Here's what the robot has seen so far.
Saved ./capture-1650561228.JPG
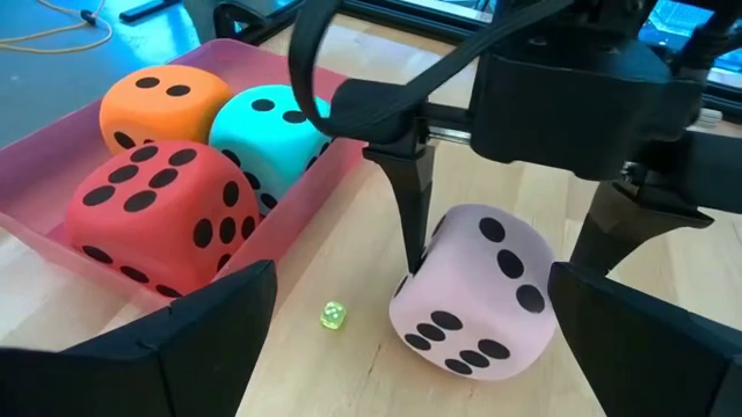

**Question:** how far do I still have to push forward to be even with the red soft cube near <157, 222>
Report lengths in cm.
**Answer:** Looks like 8 cm.

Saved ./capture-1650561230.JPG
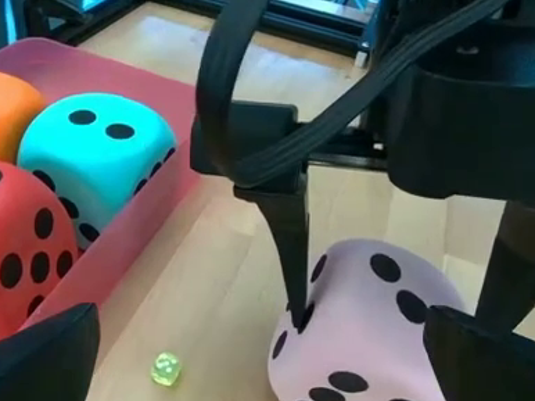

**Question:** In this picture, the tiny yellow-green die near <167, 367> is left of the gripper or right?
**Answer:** left

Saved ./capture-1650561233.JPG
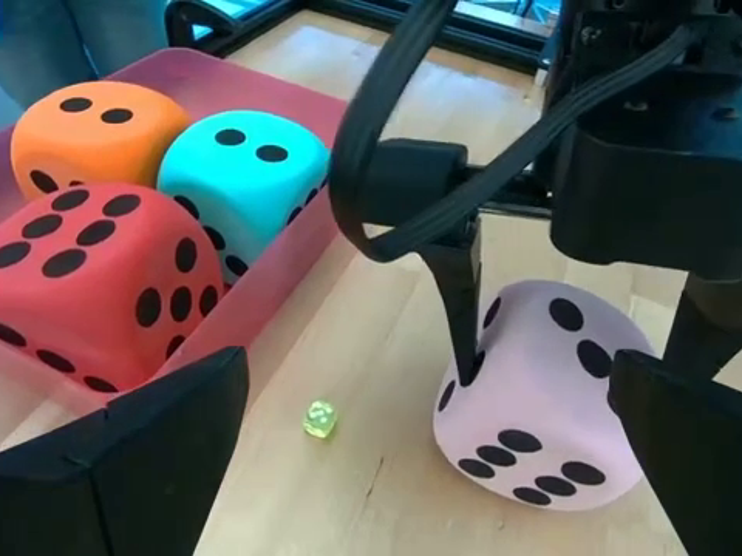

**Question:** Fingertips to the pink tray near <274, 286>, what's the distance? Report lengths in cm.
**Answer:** Estimated at 19 cm.

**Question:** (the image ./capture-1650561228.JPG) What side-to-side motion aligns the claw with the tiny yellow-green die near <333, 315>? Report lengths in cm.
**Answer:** Close to 4 cm to the left.

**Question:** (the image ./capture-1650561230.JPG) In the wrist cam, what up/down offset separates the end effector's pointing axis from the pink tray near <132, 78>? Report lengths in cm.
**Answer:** Go 6 cm up.

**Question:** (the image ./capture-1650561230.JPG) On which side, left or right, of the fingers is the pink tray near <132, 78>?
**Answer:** The answer is left.

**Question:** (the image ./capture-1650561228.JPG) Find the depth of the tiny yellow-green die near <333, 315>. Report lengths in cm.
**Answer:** The camera is 26 cm from the tiny yellow-green die near <333, 315>.

